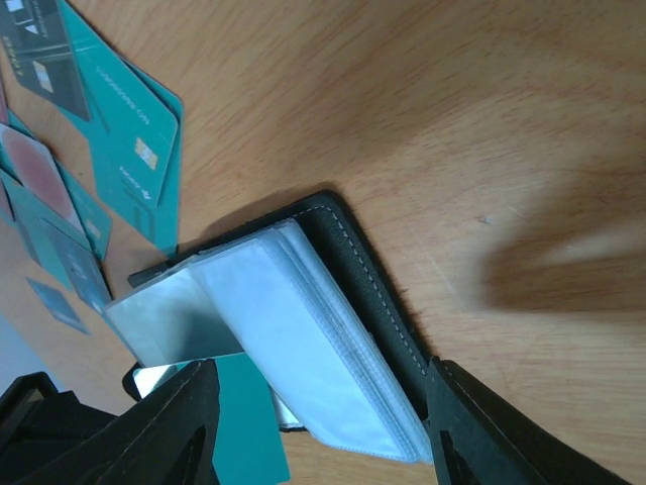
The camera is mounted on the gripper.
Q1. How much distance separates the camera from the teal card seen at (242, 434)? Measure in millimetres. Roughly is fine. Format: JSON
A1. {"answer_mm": 175}

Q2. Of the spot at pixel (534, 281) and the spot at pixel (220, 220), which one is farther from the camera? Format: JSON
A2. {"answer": "spot at pixel (220, 220)"}

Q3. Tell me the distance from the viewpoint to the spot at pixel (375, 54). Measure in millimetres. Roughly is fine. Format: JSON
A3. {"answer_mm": 82}

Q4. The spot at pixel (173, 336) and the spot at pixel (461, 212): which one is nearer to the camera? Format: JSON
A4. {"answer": "spot at pixel (461, 212)"}

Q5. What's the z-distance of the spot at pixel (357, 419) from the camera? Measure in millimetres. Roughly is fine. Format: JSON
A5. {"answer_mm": 140}

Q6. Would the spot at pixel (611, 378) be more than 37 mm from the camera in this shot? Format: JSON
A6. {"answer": true}

